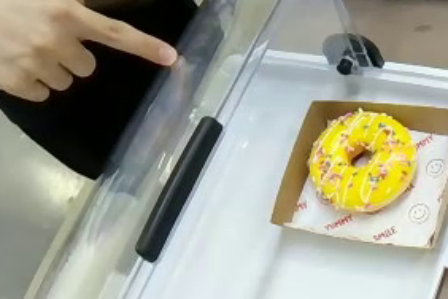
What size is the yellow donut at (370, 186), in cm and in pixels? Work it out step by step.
Physical size ≈ 9.2 cm
Edges: (308, 160), (415, 160)
Size in pixels = 415 - 308 = 107 px
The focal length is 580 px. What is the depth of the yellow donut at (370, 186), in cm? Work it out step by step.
Depth = focal length × physical size / size in pixels = 580 × 9.2 / 107 = 49.9 cm
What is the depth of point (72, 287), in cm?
34.0
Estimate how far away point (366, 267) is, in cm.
46.8
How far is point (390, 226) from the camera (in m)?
0.478
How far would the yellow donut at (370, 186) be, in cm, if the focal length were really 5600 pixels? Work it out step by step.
Depth = focal length × physical size / size in pixels = 5600 × 9.2 / 107 = 481.5 cm
